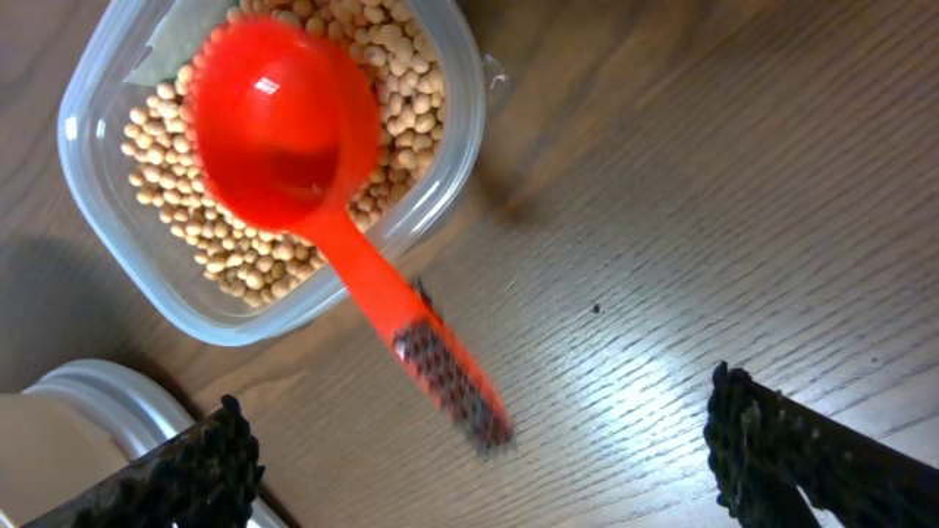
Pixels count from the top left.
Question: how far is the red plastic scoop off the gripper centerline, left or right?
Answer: It comes to 6.0 cm to the left.

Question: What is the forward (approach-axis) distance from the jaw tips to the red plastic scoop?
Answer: Close to 9.3 cm.

